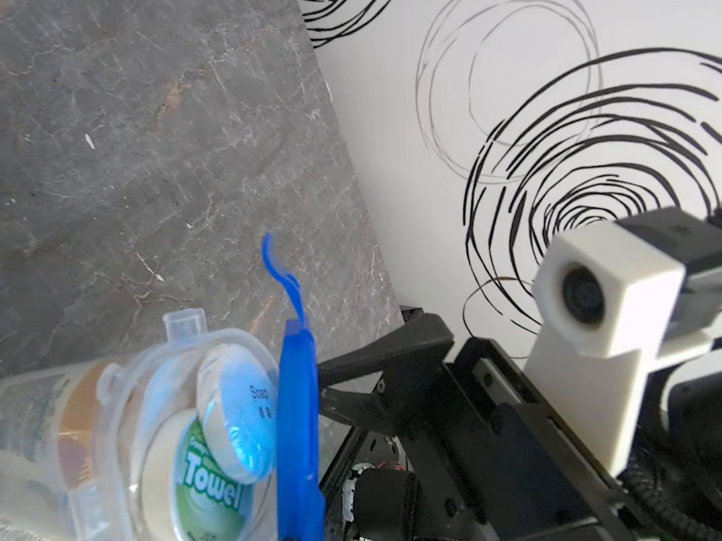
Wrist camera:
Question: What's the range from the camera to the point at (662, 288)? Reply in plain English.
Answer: It's 133 mm away.

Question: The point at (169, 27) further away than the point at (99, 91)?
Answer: yes

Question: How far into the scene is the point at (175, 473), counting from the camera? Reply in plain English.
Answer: Looks like 110 mm.

